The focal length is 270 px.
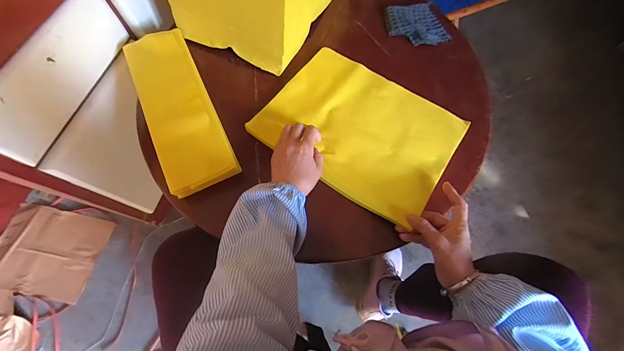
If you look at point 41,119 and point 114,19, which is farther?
point 114,19

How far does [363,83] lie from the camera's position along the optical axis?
57.1cm

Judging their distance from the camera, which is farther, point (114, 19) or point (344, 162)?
point (114, 19)

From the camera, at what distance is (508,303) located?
34.1cm

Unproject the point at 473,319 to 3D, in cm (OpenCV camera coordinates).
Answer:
(21.3, 19.0, 35.4)

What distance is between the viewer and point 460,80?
570 millimetres

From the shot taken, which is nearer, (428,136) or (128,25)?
(428,136)

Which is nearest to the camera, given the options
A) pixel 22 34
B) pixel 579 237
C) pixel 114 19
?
pixel 22 34

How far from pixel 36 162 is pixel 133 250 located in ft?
1.716

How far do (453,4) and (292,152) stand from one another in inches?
40.44

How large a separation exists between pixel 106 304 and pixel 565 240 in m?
1.654

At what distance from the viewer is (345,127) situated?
53.6 centimetres

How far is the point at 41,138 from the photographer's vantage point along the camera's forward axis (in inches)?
18.99

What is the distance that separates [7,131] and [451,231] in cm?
72.0

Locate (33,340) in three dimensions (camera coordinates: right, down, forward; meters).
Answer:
(-0.849, 0.502, 0.818)

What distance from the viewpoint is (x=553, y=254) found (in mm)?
1071

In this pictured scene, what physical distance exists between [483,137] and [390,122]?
0.197 meters

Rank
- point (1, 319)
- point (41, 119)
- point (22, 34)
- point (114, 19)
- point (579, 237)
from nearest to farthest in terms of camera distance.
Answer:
point (22, 34), point (41, 119), point (114, 19), point (1, 319), point (579, 237)

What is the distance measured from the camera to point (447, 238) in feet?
1.343

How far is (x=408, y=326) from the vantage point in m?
0.868

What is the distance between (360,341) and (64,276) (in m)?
1.065

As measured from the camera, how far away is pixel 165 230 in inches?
38.65

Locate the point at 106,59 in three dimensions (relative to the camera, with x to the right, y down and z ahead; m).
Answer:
(-0.429, -0.241, 0.560)
